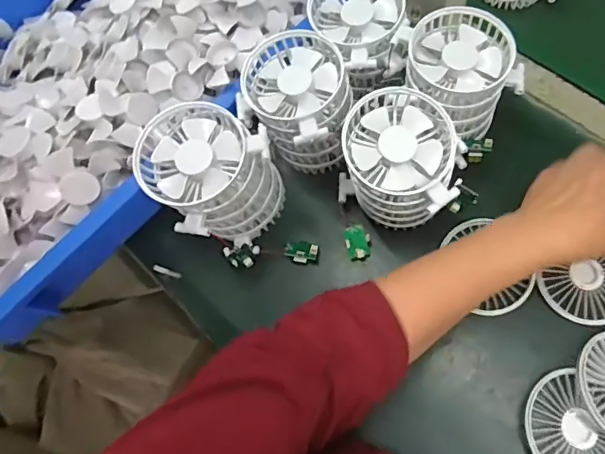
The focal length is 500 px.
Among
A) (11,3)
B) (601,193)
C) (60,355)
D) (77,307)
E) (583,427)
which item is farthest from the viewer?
(77,307)

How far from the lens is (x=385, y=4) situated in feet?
1.472

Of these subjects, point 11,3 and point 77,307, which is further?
point 77,307

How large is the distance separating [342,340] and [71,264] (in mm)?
275

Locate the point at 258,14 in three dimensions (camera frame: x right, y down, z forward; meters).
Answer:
(-0.042, -0.224, 0.511)

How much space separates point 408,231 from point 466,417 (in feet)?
0.558

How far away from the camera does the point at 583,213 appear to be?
0.346 metres

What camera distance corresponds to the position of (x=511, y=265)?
1.189ft

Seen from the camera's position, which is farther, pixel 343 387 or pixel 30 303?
pixel 30 303

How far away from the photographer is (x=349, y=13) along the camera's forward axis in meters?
0.451

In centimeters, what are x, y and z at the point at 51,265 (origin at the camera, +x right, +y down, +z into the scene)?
(-21.1, 2.9, 48.3)

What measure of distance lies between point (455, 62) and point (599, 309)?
0.837 ft

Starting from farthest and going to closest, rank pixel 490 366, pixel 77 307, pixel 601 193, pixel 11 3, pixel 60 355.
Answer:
pixel 77 307
pixel 60 355
pixel 11 3
pixel 490 366
pixel 601 193

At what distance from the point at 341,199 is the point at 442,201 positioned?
13.7cm

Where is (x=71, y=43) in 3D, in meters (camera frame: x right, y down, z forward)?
(-0.250, -0.208, 0.583)

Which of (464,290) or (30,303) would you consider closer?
(464,290)

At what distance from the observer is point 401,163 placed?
39.8cm

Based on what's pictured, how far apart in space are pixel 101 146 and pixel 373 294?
0.295 meters

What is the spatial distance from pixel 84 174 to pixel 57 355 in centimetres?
60.2

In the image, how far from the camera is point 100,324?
989 mm

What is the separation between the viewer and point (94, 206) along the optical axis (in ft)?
1.635

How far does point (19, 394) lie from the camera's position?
104.9 cm

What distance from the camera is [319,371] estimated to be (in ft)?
1.183
